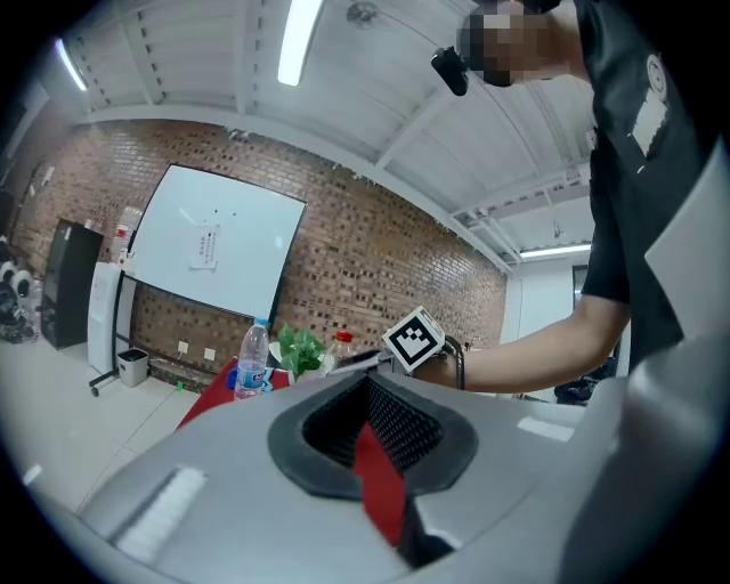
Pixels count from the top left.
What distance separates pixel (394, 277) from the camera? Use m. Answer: around 1.87 m
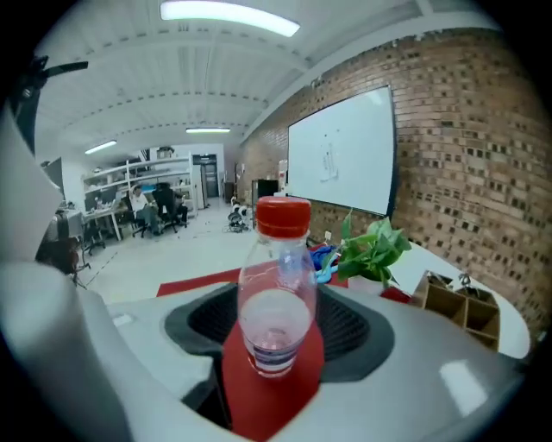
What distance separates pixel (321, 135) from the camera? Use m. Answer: around 1.07 m
